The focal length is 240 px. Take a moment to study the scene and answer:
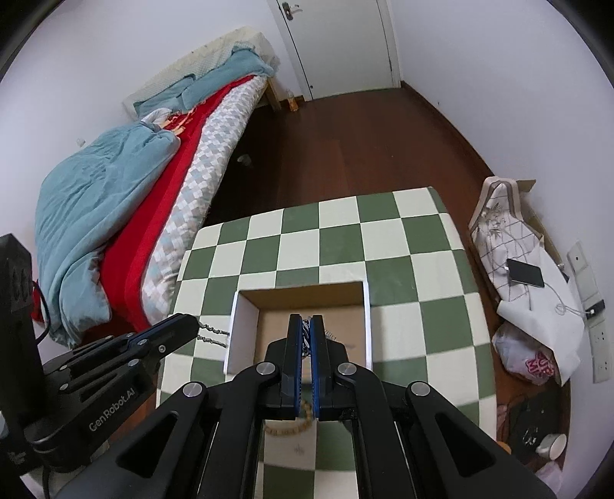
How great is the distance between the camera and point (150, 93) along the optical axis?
1.461 meters

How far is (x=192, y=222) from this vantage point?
0.581 m

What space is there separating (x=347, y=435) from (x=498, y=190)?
710 millimetres

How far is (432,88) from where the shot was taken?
1093mm

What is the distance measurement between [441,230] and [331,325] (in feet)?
0.794

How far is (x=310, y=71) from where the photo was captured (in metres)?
1.555

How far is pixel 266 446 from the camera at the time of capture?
0.252m

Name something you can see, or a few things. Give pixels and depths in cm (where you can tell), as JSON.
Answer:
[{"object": "green-and-cream checked table", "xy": [421, 268], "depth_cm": 33.0}, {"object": "dark wood floor", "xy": [345, 153], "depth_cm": 122.8}, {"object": "bed", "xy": [172, 153], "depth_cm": 72.9}, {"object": "door", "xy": [337, 46]}]

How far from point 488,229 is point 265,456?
763mm

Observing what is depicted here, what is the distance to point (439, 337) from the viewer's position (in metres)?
0.271

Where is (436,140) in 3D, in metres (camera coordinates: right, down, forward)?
(0.775, -0.713, 1.118)

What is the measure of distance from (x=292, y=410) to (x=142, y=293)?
1.724ft

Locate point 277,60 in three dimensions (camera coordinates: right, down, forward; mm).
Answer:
(-237, -1684, 1444)

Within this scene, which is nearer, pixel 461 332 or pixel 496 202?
pixel 461 332

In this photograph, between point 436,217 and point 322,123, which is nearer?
point 436,217

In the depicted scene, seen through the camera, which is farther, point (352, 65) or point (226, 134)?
point (352, 65)

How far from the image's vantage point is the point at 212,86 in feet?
4.169

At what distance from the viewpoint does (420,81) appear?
1.218 m
